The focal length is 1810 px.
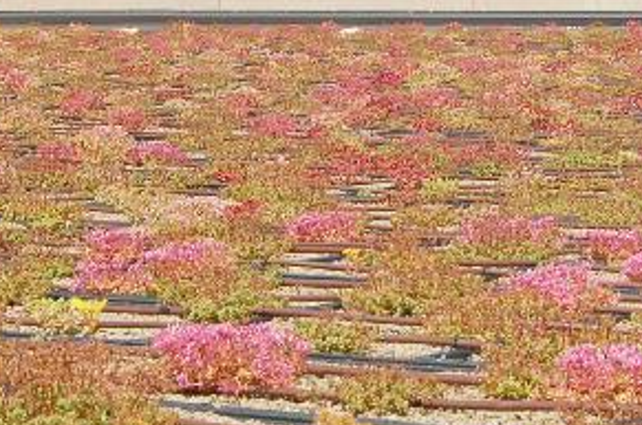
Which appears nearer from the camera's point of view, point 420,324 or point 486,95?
point 420,324

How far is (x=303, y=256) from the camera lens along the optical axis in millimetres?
13125

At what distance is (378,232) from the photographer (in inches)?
547

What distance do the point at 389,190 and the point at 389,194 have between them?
0.45m

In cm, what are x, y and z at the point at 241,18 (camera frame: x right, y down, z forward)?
(-227, -557, 5216)

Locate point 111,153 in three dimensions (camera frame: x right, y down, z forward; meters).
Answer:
(-2.16, -0.62, 19.06)

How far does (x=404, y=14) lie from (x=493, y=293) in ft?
146

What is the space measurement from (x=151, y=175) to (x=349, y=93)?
894 cm

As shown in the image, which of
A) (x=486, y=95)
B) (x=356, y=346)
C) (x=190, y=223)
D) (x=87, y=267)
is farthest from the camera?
(x=486, y=95)

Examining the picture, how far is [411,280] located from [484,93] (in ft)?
48.6

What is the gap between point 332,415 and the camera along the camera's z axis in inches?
305

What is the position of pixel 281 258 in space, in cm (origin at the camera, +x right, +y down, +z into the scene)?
(-28, 33, 1288)

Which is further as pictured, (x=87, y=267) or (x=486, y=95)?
(x=486, y=95)

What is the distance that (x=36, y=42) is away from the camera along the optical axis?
38.9 metres

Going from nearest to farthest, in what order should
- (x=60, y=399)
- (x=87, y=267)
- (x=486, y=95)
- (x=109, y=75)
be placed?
1. (x=60, y=399)
2. (x=87, y=267)
3. (x=486, y=95)
4. (x=109, y=75)

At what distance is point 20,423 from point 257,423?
1017mm

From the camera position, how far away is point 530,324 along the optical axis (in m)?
9.83

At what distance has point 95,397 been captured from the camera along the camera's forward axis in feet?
26.8

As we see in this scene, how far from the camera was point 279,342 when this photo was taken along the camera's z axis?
9.16m

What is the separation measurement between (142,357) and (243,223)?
4764 millimetres

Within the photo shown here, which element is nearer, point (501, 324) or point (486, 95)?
point (501, 324)

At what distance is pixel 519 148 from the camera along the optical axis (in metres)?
19.4

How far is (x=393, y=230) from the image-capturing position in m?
13.9
